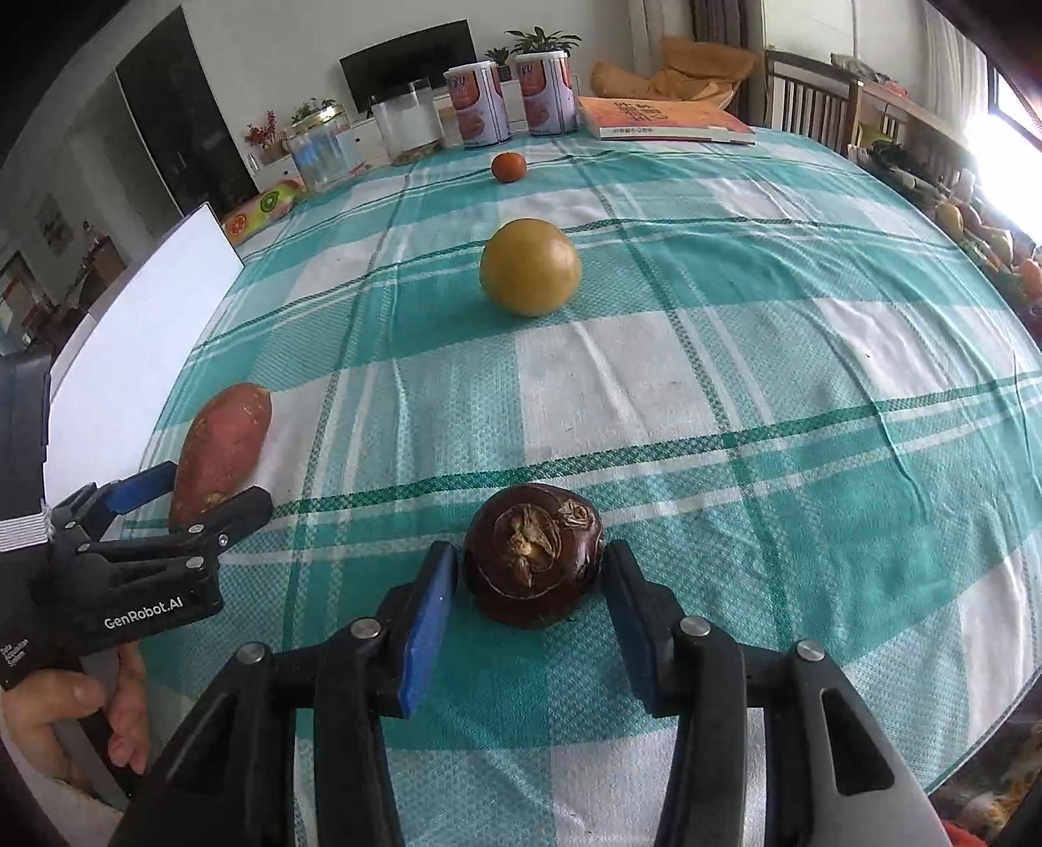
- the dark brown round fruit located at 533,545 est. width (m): 0.039
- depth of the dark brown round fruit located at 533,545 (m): 0.106
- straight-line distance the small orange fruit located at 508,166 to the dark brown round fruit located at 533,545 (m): 0.335
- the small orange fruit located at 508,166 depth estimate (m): 0.293
